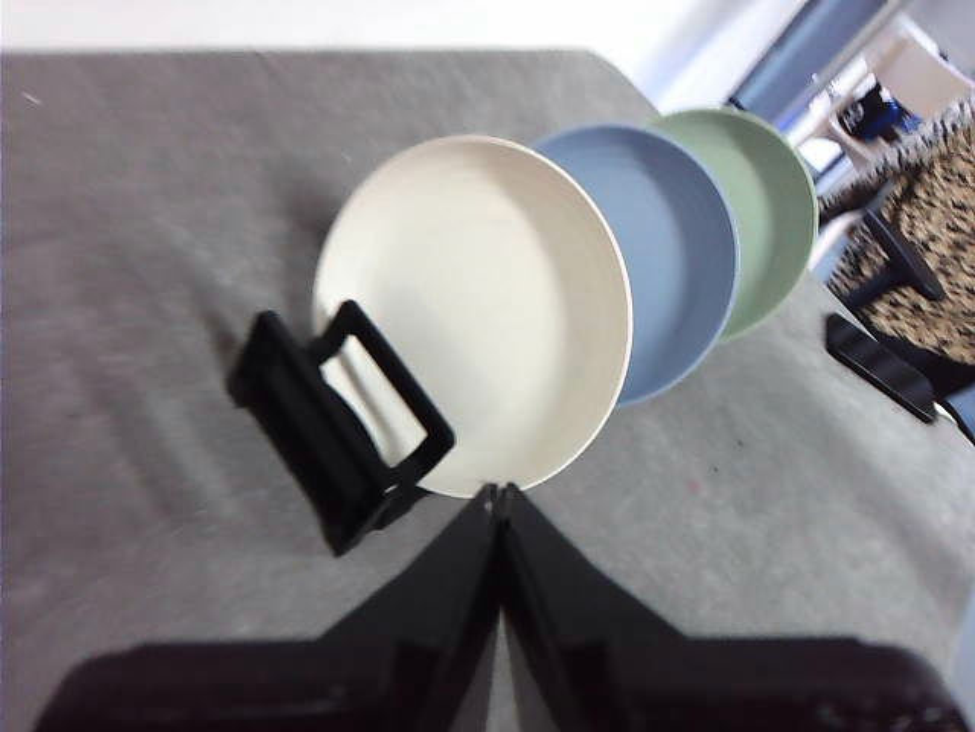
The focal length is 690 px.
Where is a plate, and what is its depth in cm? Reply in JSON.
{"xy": [473, 250], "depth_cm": 40.7}
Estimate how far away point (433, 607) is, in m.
0.085
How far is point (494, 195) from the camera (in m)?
0.397
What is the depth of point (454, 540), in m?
0.105
